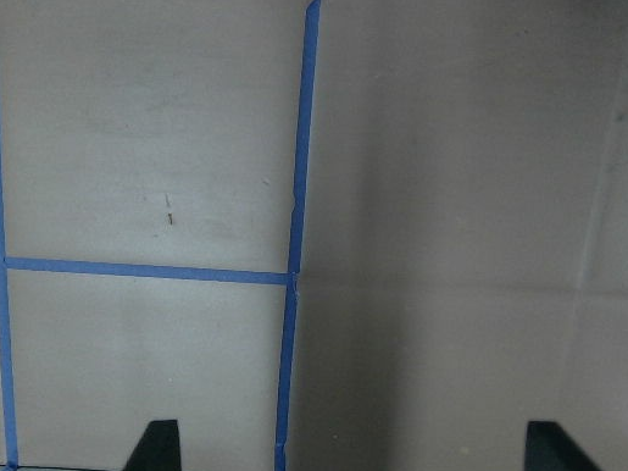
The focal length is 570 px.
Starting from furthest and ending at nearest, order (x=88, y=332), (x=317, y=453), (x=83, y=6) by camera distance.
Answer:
(x=317, y=453) → (x=88, y=332) → (x=83, y=6)

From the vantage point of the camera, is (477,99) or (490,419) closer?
(477,99)

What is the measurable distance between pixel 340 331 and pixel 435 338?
8.2 centimetres

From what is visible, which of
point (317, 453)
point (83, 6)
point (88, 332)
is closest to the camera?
point (83, 6)

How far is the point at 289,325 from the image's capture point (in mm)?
483

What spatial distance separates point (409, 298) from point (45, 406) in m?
0.332

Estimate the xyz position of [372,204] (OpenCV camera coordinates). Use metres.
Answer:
(0.047, -0.025, 0.462)

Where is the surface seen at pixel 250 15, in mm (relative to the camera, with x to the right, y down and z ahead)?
(-47, -164, 428)

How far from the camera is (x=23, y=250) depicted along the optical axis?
0.462m

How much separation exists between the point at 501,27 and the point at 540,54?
0.037 meters

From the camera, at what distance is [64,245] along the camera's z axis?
0.462m

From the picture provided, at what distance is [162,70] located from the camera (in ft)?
1.426

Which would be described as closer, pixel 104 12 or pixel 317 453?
pixel 104 12

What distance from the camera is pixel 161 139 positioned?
44.6cm

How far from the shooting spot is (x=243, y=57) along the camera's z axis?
0.434 m

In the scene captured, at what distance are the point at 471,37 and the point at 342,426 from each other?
0.340 metres

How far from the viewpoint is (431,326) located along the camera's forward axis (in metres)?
0.486

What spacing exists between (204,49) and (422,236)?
0.739ft

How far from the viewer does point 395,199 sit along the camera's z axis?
0.462m

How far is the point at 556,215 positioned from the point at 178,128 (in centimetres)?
31.1

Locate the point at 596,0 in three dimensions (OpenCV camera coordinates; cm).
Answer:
(21.1, -17.5, 43.3)

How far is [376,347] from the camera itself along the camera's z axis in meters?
0.489
